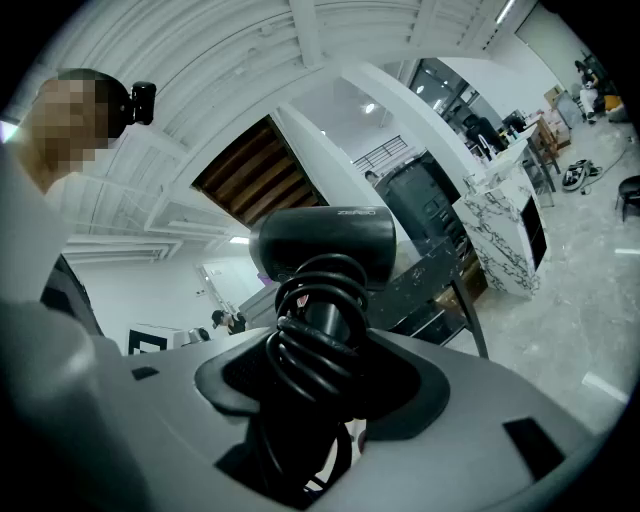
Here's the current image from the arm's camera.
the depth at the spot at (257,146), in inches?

62.6 inches

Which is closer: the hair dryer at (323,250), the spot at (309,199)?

the hair dryer at (323,250)

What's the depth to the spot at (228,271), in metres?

3.118 metres

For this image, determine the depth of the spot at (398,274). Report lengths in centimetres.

50.6 centimetres

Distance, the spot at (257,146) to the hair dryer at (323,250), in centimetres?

215.9 centimetres

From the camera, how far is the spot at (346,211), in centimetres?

11.5 centimetres

